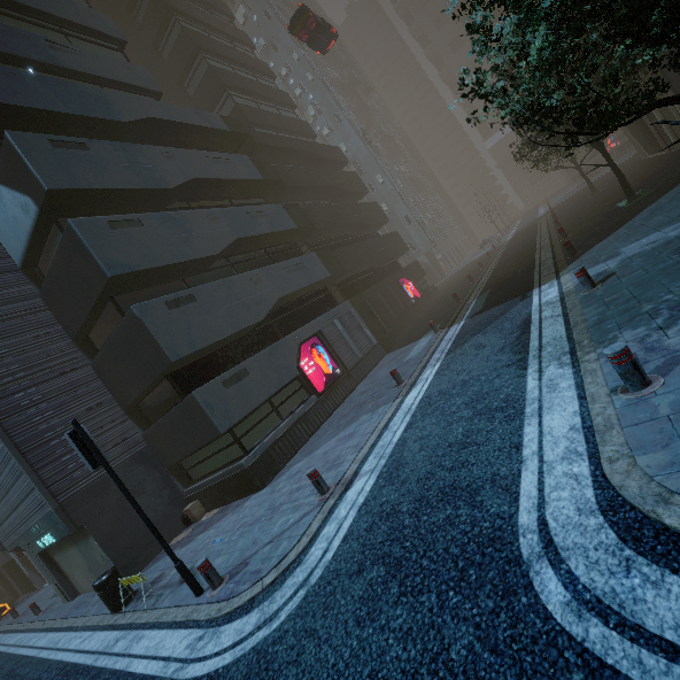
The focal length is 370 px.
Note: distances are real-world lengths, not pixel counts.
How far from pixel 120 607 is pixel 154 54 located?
3227 centimetres

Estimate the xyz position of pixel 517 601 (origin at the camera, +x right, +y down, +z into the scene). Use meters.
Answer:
(1.43, 2.11, 2.97)

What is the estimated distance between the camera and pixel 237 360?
13.9 meters

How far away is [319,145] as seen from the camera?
92.5ft

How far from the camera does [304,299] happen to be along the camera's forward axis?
18.9 metres

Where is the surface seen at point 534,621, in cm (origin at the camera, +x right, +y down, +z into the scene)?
(145, 211, 274)

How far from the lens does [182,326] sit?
444 inches

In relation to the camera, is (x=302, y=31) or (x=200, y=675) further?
(x=302, y=31)

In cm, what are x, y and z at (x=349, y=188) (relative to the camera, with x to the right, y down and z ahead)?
(71, -1154, 2828)

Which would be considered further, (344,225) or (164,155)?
(344,225)

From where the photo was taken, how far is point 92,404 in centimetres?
1212

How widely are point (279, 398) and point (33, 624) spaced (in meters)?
13.2

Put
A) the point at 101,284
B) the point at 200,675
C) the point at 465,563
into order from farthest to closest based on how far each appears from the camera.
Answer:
the point at 101,284
the point at 200,675
the point at 465,563

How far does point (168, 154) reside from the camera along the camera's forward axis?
1462cm

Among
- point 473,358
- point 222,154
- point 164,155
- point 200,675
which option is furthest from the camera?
point 222,154

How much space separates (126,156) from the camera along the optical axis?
42.7 feet

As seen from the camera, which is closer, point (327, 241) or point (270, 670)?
point (270, 670)

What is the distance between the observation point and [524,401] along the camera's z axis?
5.84 metres

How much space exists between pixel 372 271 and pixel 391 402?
18.1m

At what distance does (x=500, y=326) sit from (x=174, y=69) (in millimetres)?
28461

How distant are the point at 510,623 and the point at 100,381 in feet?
45.2

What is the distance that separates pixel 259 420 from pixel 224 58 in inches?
1085

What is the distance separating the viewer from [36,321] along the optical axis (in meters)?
12.1
